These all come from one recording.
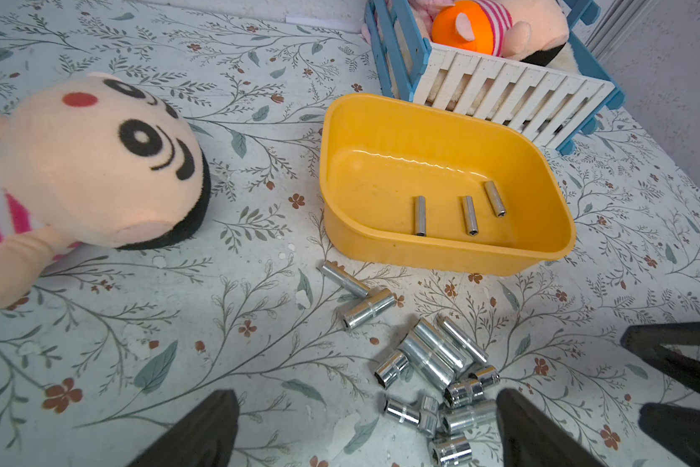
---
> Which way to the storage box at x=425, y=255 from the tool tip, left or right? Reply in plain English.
Measured against the claw, the storage box at x=425, y=255 lies right.
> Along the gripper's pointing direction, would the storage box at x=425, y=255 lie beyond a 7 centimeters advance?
Yep
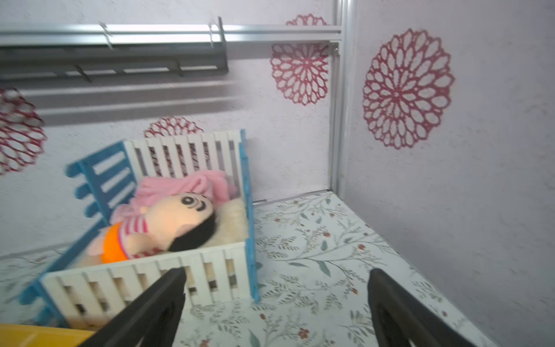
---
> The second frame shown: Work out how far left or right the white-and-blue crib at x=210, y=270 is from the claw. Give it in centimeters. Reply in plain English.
To line the gripper up with the white-and-blue crib at x=210, y=270, it needs to move 10.1 centimeters left.
